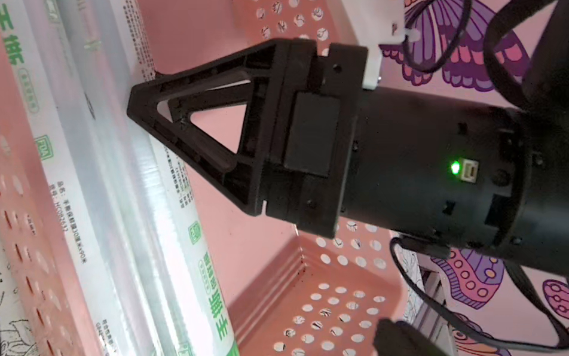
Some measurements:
1. What is the true 3D distance from the point at (440, 27) to the point at (556, 144) (millimeters)?
452
2. So how far away from us is the point at (290, 131) in this picture (millimeters)?
144
3. What is the distance between the camera and the point at (440, 27) (millimeters)?
559
